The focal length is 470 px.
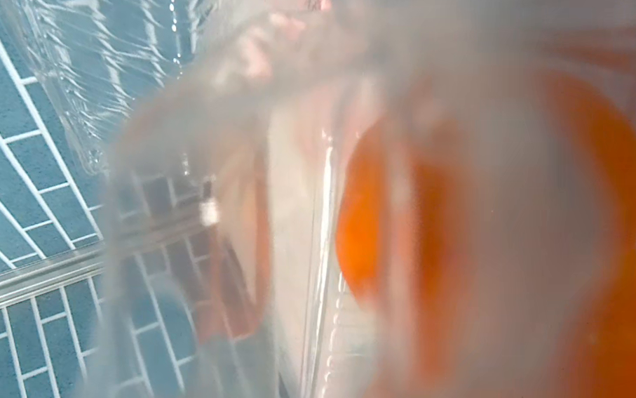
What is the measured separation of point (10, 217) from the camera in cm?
54.3

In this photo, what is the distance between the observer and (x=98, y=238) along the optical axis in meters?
0.670

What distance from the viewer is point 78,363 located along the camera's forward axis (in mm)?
613

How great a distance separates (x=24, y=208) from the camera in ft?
1.784

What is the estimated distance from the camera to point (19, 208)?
0.540m

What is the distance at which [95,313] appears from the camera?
0.649m
